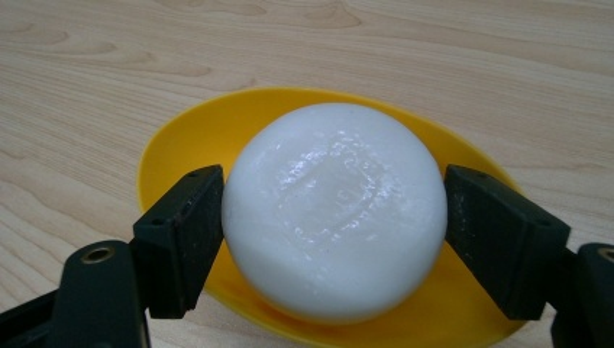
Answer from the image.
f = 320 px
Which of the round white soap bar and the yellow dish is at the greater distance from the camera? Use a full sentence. As for the round white soap bar and the yellow dish, the farther away is the yellow dish.
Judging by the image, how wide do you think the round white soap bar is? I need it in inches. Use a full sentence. Side to side, the width of the round white soap bar is about 2.2 inches.
